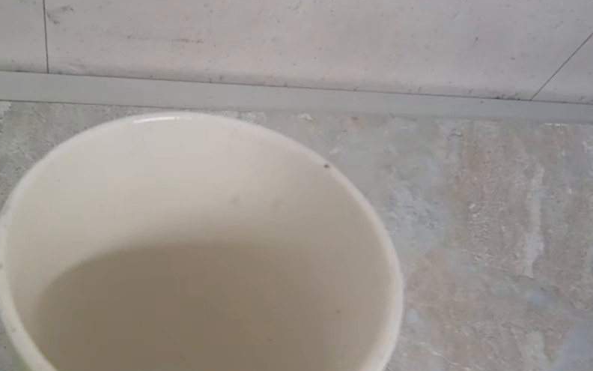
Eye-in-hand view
1. Could you estimate how far the spot at (501, 275) is from the camera? No need to be exact.
28 cm
2. At what distance from the camera does the spot at (108, 2) appear? No need to be exact.
26 cm
3. Say the depth of the spot at (564, 206). No need to be exact.
33 cm
4. In the actual world, the spot at (512, 86) is how far from the spot at (363, 134)? No need to be exact.
15 cm
5. how much further back is the spot at (586, 123) compared to the spot at (32, 1)
No need to be exact.
14 cm
6. If you measured from the camera, would the spot at (512, 86) or the spot at (363, 134) be closer?
the spot at (363, 134)
7. Any idea how far the spot at (32, 1) is from the spot at (108, 2)? No need to be exact.
4 cm
